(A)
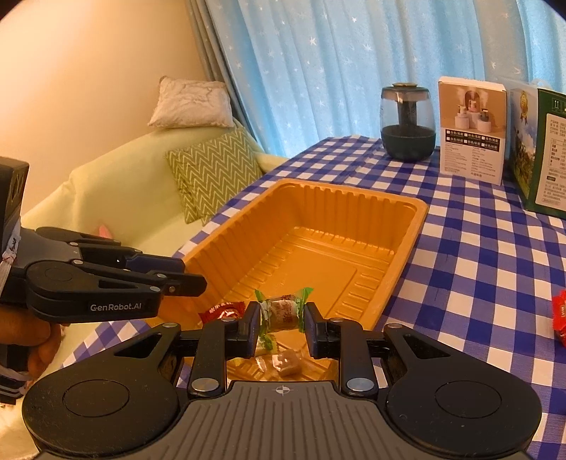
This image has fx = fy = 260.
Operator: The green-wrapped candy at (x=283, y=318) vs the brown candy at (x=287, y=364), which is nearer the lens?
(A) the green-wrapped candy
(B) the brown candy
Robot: A
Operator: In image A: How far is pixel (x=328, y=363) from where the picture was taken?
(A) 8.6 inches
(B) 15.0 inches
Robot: A
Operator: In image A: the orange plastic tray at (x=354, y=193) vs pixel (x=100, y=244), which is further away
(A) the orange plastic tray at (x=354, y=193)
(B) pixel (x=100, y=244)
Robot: A
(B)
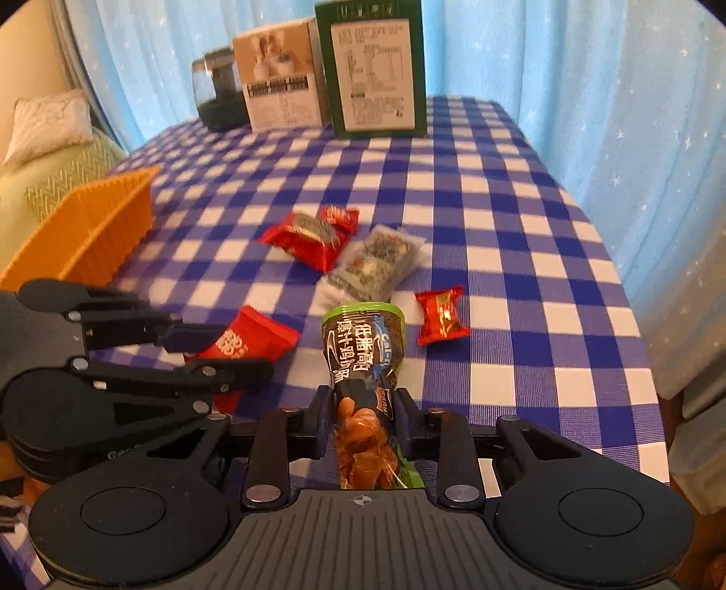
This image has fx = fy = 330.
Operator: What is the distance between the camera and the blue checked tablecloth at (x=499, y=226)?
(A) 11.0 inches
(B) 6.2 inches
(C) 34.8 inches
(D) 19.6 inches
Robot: A
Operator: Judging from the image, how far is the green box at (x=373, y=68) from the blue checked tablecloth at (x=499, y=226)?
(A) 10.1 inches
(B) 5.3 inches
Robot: A
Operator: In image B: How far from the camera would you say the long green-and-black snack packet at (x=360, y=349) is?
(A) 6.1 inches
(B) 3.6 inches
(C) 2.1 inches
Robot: A
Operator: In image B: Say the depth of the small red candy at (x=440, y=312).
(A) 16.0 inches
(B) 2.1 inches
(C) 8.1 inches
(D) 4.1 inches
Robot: C
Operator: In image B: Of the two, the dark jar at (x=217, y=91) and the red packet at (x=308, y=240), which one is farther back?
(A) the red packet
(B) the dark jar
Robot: B
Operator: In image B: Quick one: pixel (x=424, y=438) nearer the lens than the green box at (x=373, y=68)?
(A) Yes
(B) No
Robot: A
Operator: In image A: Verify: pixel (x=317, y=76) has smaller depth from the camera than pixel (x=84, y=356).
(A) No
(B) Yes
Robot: A
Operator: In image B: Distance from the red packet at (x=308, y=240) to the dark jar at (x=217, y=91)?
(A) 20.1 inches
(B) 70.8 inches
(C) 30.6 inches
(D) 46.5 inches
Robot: A
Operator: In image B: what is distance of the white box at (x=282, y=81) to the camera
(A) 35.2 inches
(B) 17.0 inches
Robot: B
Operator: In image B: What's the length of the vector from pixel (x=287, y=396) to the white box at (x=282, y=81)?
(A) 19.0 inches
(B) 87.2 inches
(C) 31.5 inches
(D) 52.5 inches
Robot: A
